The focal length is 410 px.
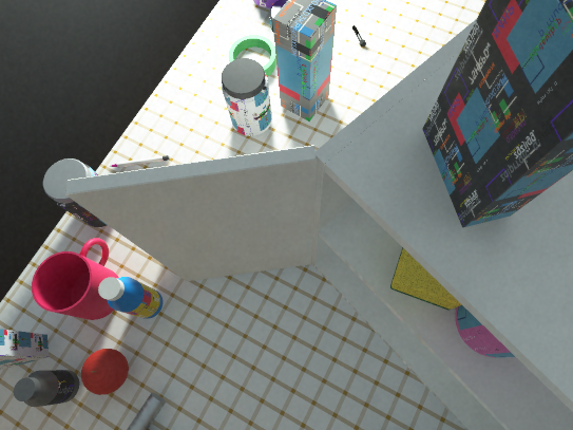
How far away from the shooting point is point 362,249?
50.1cm

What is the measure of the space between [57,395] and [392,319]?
51.1 centimetres

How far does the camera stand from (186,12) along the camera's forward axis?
1.316m

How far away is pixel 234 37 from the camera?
86.8cm

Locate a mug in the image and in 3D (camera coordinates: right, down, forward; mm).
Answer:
(72, 282), at (-361, 114, 690)

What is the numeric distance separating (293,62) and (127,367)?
539 mm

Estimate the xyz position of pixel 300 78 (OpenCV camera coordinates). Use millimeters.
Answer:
(23, -224, 690)

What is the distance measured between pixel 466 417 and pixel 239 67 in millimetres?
639

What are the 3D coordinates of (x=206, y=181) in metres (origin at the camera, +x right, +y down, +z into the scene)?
(-0.068, -0.029, 0.354)

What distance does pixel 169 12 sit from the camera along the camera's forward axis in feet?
4.080

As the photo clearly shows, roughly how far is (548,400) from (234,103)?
582 millimetres

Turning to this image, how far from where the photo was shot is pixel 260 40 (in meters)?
0.837

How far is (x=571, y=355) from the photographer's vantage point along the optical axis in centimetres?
28.4

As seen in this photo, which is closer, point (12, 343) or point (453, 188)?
point (453, 188)

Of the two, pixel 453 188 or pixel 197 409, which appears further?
pixel 197 409

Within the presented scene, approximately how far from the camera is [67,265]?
0.651m

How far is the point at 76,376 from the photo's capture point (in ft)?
2.114
